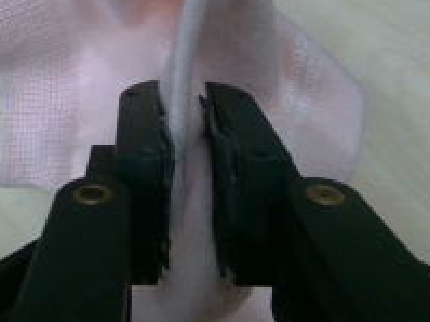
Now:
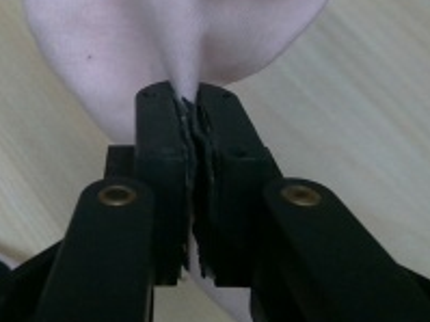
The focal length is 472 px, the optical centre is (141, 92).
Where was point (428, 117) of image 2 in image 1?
out of view
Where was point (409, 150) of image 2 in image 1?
out of view
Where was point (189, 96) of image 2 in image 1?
moved
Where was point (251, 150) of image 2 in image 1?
on the gripper
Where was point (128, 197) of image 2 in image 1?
on the gripper
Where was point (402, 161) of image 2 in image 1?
out of view
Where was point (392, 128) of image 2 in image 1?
out of view
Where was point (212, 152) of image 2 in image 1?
on the gripper
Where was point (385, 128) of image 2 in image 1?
out of view
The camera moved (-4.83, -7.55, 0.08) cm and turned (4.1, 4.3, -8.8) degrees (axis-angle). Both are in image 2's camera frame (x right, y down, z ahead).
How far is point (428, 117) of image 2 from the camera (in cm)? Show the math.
In image 1: out of view, so can't triangulate
Depth ≈ 20.7 cm
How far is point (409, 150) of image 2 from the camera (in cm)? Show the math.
In image 1: out of view, so can't triangulate
Depth ≈ 20.4 cm
